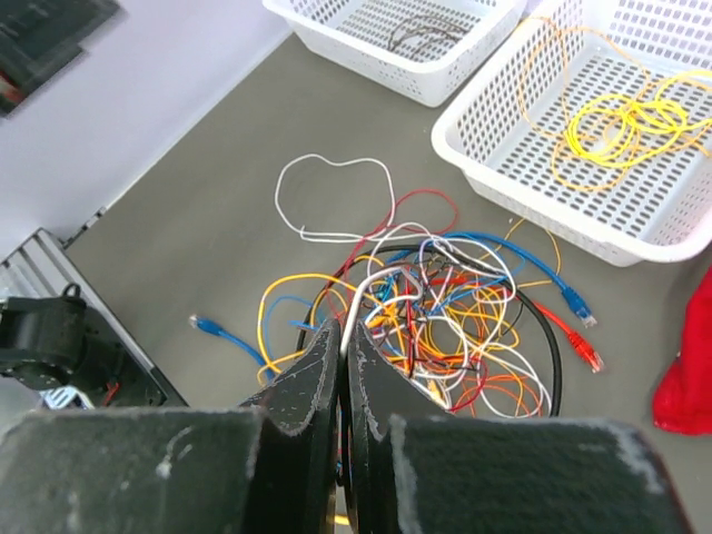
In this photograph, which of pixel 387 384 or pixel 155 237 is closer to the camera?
pixel 387 384

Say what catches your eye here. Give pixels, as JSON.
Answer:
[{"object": "white cable", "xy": [357, 297]}]

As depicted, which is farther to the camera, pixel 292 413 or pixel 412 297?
pixel 412 297

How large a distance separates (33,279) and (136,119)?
298mm

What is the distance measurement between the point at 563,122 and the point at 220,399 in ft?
1.739

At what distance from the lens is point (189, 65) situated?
73.1 cm

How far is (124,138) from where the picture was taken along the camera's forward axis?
28.31 inches

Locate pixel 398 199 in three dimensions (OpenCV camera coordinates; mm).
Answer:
(55, -90, 554)

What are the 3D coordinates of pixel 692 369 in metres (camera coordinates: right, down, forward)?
(0.285, 0.084, 0.365)

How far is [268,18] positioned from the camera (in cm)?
79.0

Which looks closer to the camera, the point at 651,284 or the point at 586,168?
the point at 651,284

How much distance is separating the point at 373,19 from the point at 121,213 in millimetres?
513

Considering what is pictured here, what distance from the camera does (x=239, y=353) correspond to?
51.5 centimetres

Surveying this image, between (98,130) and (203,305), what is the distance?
0.363m

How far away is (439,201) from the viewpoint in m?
0.537

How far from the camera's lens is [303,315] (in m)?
0.516

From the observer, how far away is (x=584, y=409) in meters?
0.401

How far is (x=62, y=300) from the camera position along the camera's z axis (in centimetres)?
45.5
